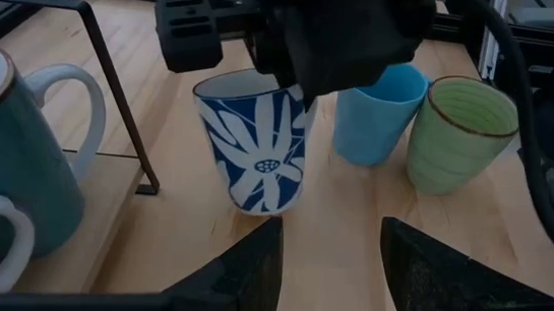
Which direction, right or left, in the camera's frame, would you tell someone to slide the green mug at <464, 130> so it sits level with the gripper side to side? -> left
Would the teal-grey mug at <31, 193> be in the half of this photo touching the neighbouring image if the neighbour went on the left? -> yes
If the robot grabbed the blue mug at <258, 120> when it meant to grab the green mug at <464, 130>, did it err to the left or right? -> left
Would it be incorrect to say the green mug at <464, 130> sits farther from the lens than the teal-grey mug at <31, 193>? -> no
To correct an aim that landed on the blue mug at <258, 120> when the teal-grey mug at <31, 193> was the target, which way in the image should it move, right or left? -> left
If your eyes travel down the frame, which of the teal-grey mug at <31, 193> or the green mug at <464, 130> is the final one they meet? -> the teal-grey mug
